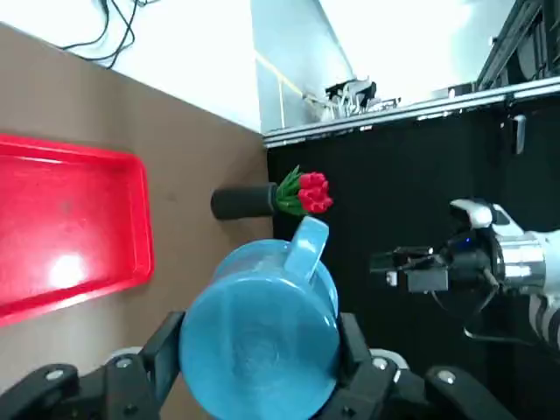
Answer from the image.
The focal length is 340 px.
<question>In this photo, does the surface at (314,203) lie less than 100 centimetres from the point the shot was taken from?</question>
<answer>yes</answer>
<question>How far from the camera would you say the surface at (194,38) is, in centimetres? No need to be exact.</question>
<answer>97</answer>
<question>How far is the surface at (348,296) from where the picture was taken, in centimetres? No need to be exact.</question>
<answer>126</answer>
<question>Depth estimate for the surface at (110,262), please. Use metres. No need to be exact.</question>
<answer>0.65</answer>
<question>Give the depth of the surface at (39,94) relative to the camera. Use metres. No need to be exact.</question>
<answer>0.55</answer>
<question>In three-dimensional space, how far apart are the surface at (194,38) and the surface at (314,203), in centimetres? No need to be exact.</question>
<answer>60</answer>
